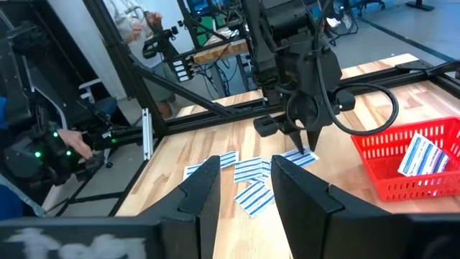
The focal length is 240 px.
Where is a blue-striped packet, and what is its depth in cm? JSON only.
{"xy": [256, 198], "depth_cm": 42.1}
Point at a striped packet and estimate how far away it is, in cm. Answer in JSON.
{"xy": [309, 159], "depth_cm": 46.1}
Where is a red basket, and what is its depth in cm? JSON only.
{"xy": [382, 147], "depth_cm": 39.2}
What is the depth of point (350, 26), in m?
3.671
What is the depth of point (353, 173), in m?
0.397
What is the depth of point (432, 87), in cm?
52.4
